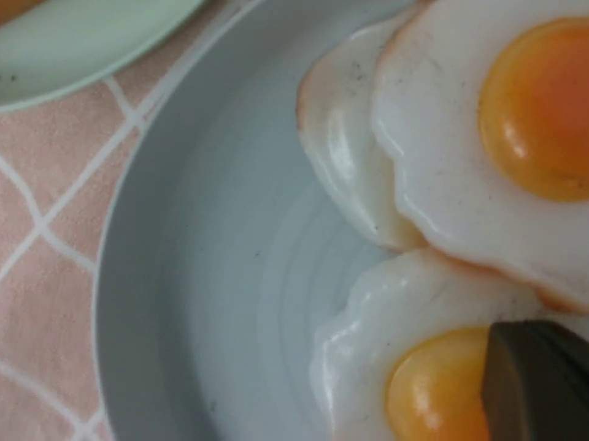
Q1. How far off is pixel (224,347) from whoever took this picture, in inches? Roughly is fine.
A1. 6in.

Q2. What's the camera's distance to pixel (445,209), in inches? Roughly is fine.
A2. 4in.

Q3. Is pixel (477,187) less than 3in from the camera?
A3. No.

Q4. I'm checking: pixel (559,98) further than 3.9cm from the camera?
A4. Yes.

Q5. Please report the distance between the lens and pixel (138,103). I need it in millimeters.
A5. 154mm.

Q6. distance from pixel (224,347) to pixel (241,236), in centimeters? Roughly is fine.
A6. 3cm.

